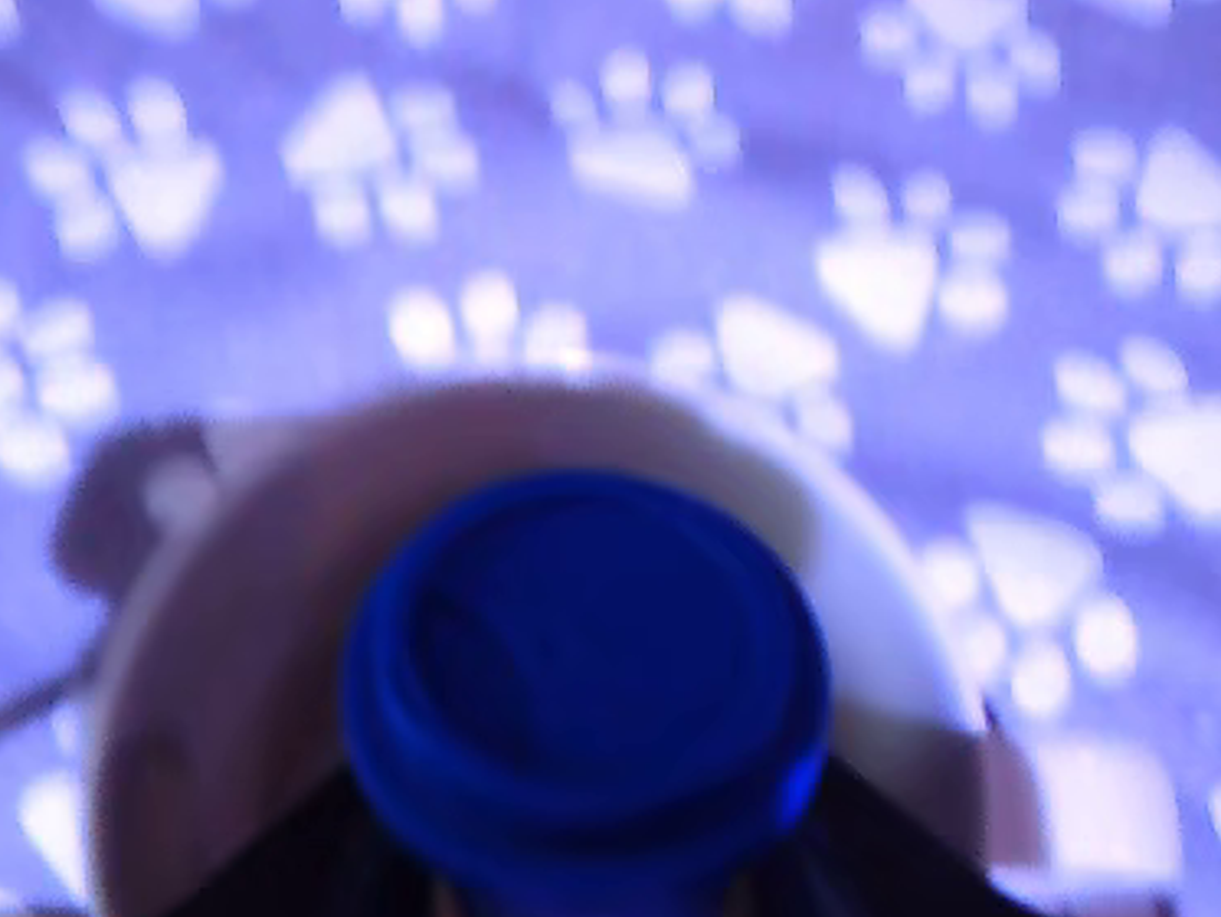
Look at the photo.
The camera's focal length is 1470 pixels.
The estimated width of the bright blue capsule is 30 mm.
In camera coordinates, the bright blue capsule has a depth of 93 mm.
